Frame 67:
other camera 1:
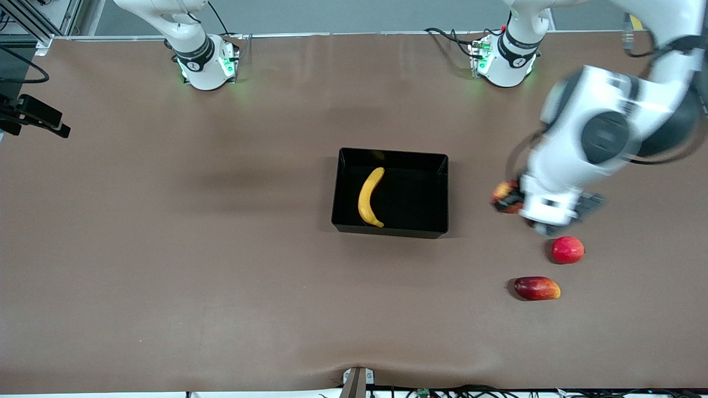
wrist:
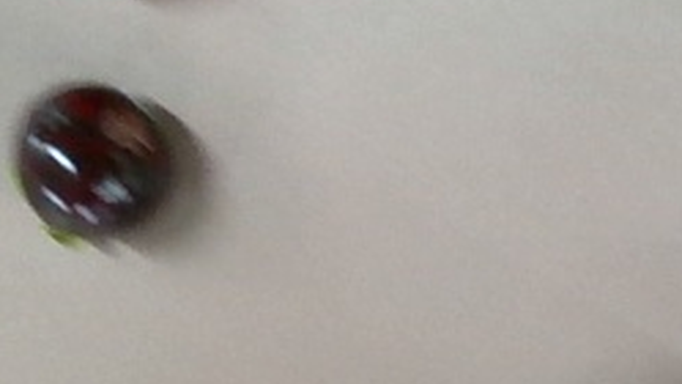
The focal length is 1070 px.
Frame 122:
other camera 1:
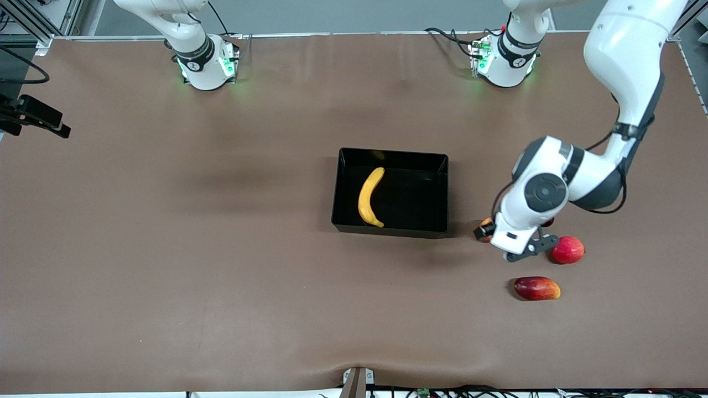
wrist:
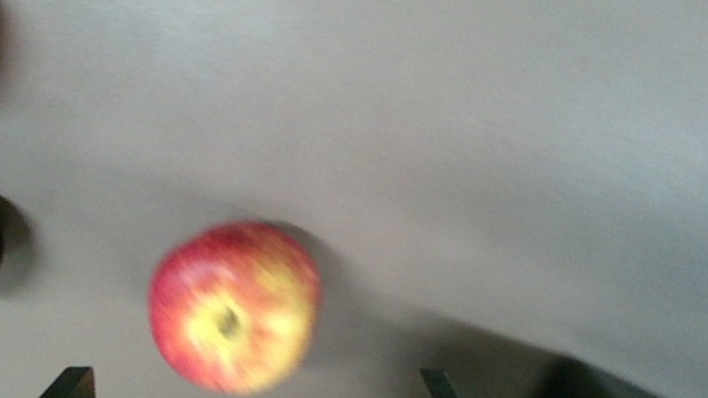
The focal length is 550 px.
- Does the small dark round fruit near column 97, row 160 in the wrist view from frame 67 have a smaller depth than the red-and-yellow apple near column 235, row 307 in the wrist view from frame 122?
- no
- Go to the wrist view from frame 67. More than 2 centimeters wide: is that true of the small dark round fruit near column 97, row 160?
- yes
